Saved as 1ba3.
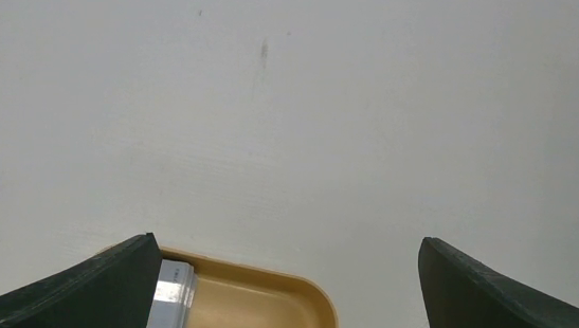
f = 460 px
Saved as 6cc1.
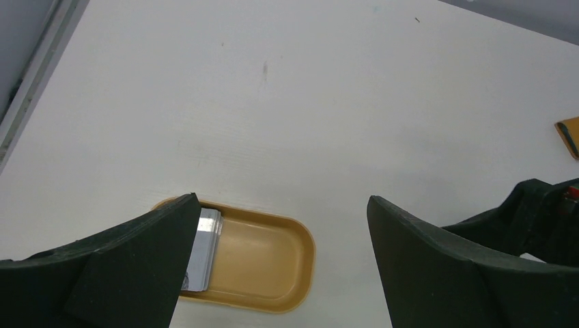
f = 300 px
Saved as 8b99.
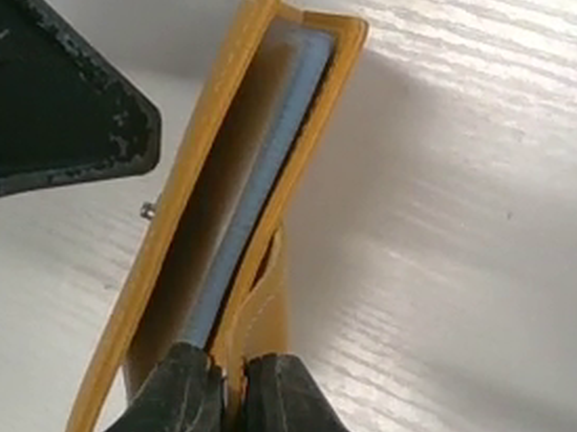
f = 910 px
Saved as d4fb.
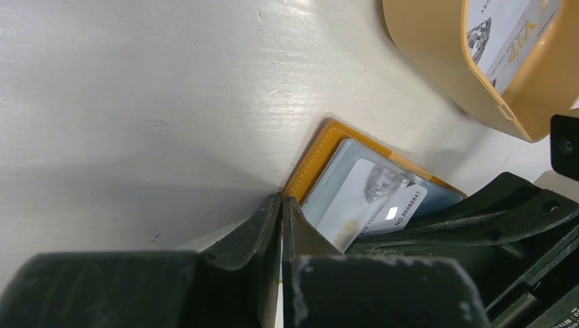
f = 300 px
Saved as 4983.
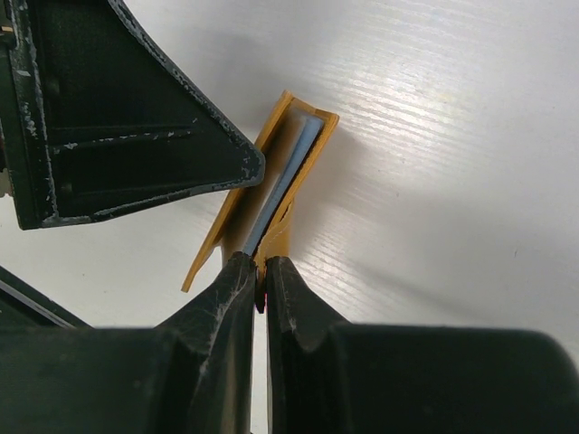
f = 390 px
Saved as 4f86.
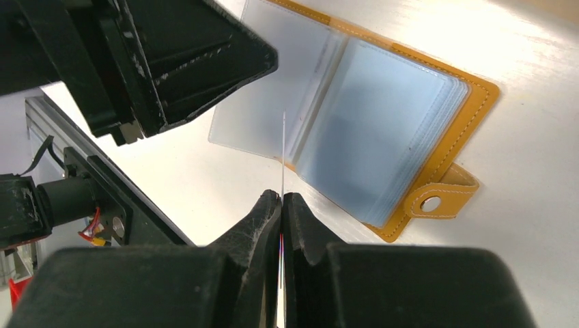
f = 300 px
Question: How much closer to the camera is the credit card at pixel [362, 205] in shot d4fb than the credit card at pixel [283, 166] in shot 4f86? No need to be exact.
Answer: 6 cm.

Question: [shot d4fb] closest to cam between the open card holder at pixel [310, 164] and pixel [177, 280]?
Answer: Pixel [177, 280].

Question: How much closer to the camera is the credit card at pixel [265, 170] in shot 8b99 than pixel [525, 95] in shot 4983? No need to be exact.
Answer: 3 cm.

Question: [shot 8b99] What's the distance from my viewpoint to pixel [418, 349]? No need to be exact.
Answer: 23 cm.

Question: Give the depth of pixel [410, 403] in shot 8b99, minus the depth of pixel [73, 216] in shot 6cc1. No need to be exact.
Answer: -9 cm.

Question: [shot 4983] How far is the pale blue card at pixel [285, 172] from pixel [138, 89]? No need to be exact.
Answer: 7 cm.

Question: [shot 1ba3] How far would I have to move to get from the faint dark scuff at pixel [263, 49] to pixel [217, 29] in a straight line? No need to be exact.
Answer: 5 cm.

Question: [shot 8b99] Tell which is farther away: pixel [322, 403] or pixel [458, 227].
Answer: Pixel [458, 227].

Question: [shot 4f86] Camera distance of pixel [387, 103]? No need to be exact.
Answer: 16 cm.

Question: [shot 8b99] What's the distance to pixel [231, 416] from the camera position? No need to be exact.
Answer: 13 cm.

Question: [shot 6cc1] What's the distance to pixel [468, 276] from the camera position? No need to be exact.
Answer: 6 cm.

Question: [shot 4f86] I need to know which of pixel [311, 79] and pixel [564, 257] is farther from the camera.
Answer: Pixel [311, 79].

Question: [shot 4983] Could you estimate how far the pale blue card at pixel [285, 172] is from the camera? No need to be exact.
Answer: 17 cm.

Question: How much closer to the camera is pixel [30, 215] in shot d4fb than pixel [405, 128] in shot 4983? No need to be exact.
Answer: 13 cm.

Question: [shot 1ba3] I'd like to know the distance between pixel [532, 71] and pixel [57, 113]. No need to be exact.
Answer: 50 cm.

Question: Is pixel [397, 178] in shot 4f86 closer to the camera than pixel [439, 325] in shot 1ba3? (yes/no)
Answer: No.

